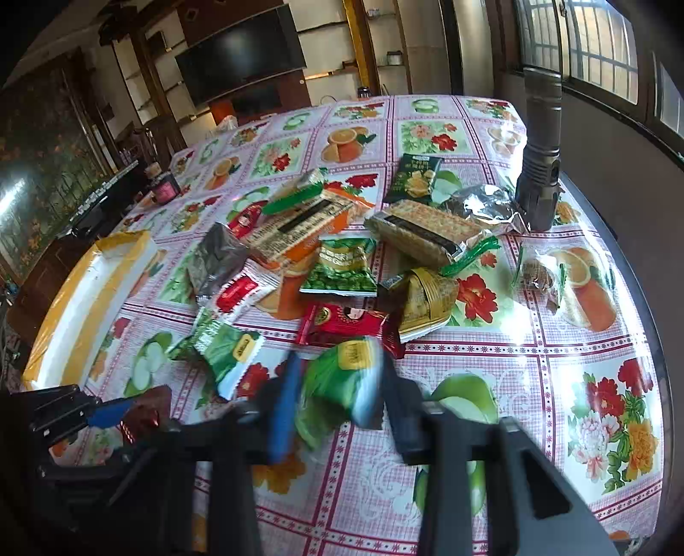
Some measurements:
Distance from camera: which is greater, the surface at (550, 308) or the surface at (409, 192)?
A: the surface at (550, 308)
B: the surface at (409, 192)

B

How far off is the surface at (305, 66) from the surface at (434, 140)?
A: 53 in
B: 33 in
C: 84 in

C

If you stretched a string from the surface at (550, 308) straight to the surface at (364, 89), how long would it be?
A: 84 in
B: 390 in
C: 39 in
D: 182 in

A

